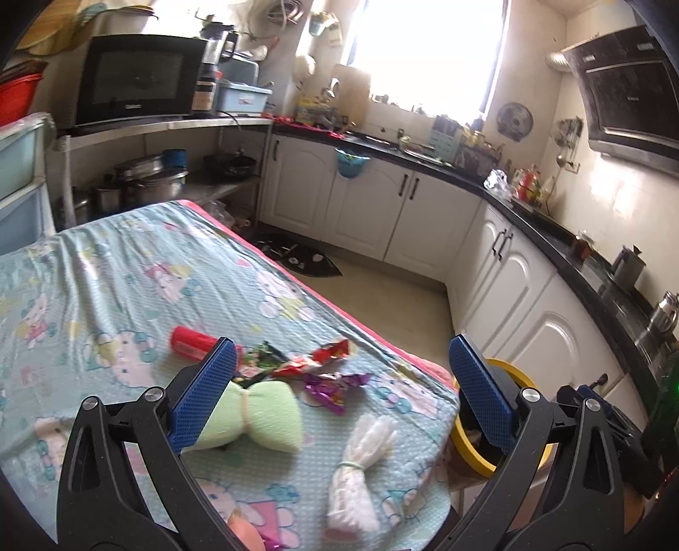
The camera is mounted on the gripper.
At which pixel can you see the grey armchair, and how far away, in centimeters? No grey armchair in view, so I can't say.
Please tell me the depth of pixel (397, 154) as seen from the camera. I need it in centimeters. About 130.3 cm
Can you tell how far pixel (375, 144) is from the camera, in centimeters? About 145.1 cm
